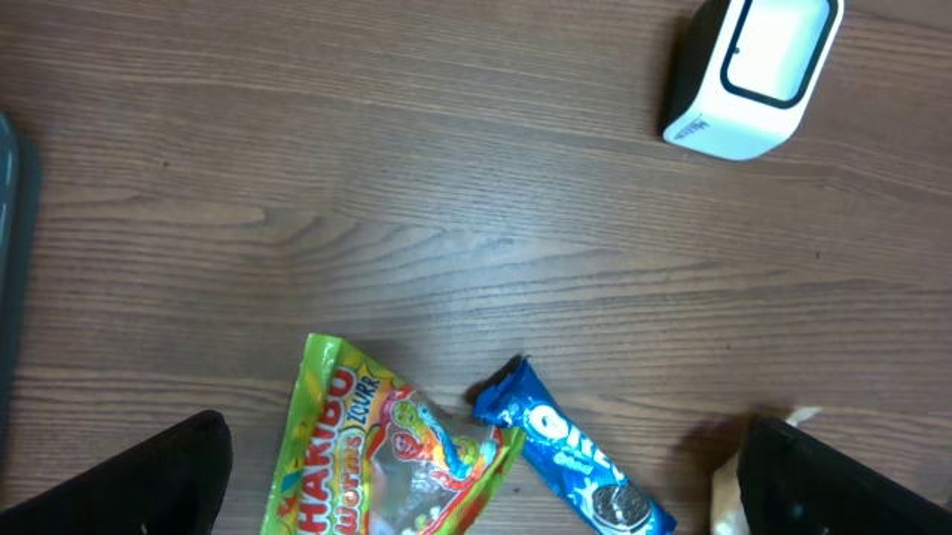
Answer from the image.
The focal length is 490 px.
Aligning with the scanner located at [751, 75]. Lateral correction? Vertical correction?
19.9 cm to the right; 4.6 cm up

How far should the end effector advance along its axis to be level with the scanner located at [751, 75]?
30.6 cm

